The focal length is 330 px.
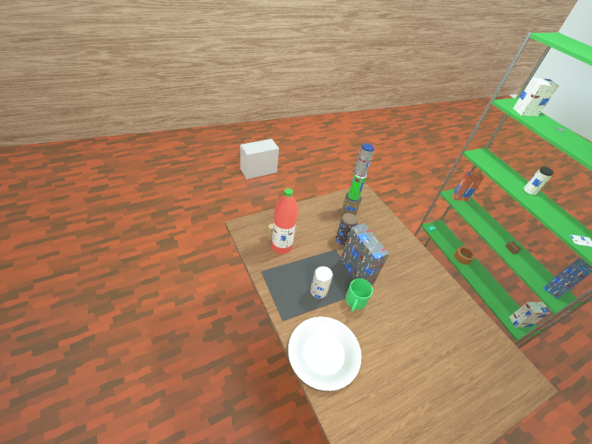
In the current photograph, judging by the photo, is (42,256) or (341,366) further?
(42,256)

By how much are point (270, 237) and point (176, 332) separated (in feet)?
3.04

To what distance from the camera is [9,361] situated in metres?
1.68

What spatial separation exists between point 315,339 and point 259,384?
0.79 meters

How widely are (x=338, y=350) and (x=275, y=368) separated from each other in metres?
0.81

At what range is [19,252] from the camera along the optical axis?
2111 mm

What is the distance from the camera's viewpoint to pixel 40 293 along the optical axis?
194.1cm

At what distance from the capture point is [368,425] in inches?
38.37

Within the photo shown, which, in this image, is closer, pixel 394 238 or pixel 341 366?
pixel 341 366

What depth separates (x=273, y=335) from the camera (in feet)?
6.30

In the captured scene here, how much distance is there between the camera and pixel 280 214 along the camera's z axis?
3.971 feet

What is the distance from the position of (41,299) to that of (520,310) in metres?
2.66

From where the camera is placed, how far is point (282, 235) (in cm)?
128.5

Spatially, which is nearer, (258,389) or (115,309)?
(258,389)

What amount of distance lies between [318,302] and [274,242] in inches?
11.72

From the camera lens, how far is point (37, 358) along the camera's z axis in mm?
1702

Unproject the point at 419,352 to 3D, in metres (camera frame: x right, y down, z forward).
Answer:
(0.428, 0.454, 1.145)

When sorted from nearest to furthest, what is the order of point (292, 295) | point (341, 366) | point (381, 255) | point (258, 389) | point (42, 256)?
point (341, 366), point (381, 255), point (292, 295), point (258, 389), point (42, 256)

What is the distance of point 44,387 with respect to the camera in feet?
5.31

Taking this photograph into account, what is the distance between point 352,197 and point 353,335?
1.984 feet

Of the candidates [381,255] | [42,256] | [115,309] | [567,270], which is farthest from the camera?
[42,256]

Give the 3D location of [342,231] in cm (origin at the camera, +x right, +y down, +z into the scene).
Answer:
(19.5, 4.0, 137.9)

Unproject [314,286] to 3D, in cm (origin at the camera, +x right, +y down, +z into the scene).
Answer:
(6.7, 23.6, 120.5)
